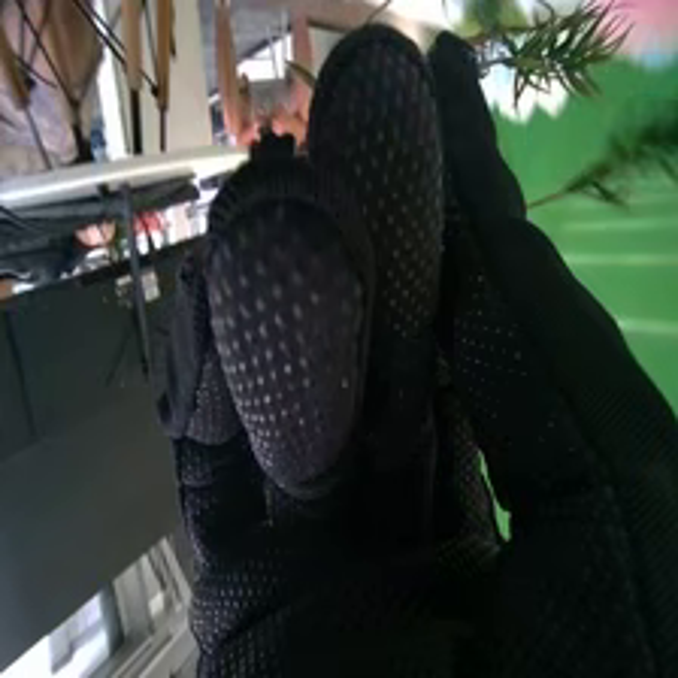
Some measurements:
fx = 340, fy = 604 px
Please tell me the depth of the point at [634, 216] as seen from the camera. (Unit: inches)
Looks like 40.8in.
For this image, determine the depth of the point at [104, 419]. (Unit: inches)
Looks like 26.3in.
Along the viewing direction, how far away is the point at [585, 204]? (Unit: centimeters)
The camera is 110.8cm from the point at [585, 204].
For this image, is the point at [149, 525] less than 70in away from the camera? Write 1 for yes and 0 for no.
1
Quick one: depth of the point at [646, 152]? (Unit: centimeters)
Depth: 100.0cm.
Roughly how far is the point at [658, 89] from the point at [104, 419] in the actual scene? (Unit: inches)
Just about 58.0in.
